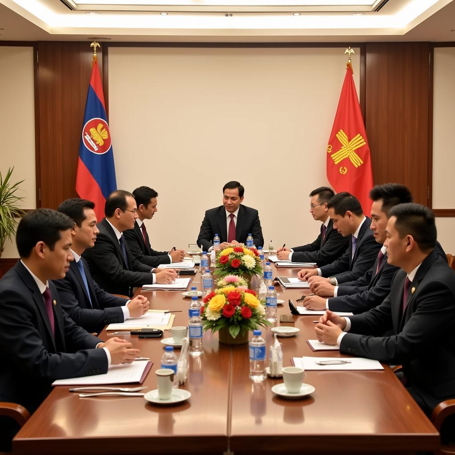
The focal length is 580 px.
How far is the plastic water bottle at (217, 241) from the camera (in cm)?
617.6
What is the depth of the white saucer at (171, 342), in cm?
277.1
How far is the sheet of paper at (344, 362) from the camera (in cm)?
247.9
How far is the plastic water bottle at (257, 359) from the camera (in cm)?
229.5
